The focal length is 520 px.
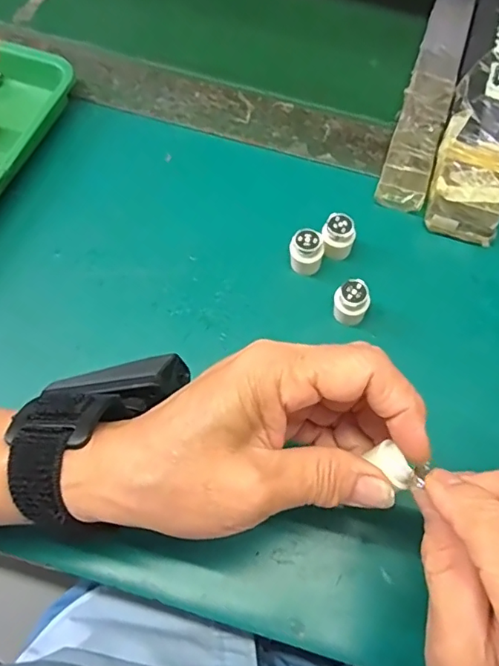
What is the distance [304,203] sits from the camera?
0.372 m

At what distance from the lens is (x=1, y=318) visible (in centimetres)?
34.3

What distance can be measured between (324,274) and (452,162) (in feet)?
0.379

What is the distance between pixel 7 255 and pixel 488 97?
0.356 meters

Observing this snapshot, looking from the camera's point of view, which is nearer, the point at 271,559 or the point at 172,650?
the point at 271,559

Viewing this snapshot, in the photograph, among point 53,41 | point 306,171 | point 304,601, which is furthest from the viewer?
point 53,41

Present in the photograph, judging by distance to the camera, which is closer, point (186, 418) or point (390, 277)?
point (186, 418)

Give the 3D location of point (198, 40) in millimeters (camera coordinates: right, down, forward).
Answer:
(-47, -285, 530)

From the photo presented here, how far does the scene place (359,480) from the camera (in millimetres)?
200

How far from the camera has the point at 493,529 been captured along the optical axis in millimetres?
153

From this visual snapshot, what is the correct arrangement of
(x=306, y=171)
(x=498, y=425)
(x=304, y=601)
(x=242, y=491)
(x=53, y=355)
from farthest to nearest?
1. (x=306, y=171)
2. (x=53, y=355)
3. (x=498, y=425)
4. (x=304, y=601)
5. (x=242, y=491)

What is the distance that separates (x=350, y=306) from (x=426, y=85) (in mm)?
211

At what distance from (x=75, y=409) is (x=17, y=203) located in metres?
0.221

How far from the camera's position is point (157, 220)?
36.7cm

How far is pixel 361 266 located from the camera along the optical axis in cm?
34.8

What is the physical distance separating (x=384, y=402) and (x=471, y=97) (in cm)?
29.0

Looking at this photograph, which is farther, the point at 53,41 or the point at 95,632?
the point at 53,41

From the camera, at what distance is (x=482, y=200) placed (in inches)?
13.03

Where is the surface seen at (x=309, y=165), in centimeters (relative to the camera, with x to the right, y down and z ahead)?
(4.5, -12.3, 38.7)

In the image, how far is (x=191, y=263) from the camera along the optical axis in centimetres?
35.2

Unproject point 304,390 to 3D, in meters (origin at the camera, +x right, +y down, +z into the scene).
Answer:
(0.021, 0.021, 0.191)

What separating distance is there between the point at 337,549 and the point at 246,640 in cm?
19.2

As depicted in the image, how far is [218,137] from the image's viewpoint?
402 mm
